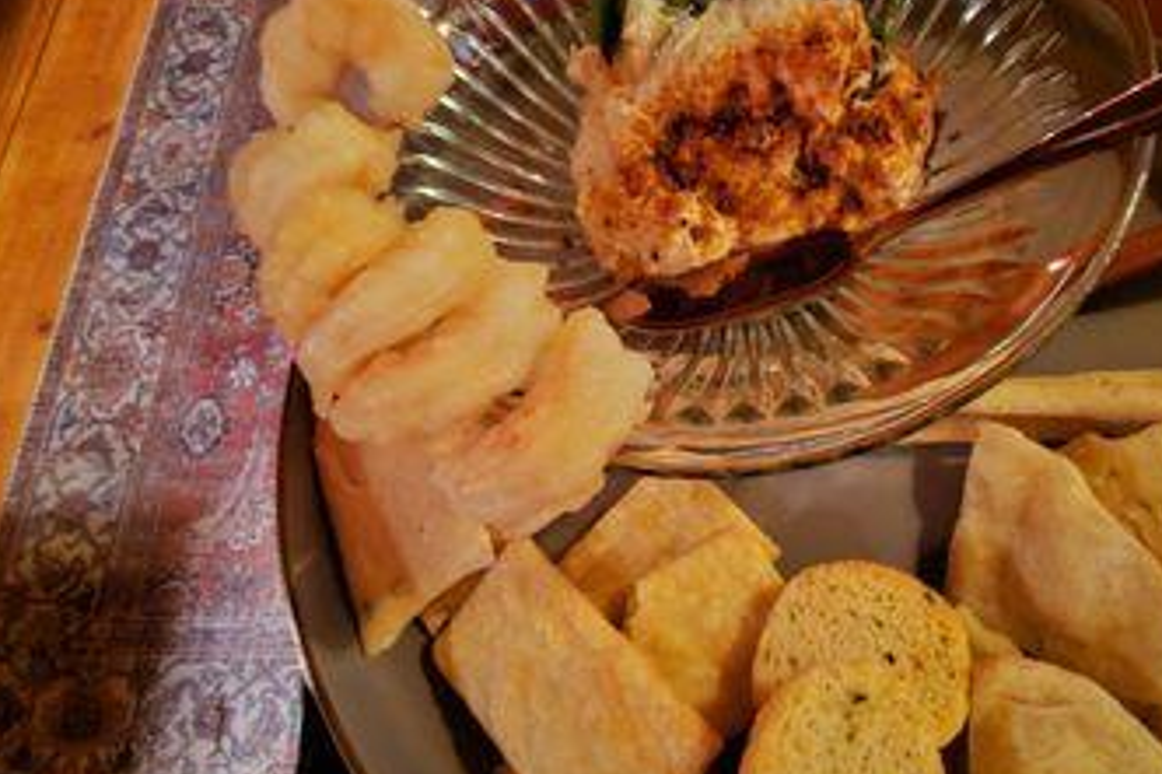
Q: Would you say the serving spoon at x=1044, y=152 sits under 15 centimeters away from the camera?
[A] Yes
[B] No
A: [B]
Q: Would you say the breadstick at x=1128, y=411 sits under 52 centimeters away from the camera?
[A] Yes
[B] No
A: [A]
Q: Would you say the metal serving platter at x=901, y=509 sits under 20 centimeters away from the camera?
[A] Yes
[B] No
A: [B]
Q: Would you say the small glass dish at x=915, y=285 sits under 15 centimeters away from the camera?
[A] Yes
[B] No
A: [B]
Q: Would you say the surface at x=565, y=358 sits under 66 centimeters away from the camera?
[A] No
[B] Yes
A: [B]
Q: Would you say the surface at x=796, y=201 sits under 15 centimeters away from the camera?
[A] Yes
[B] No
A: [B]
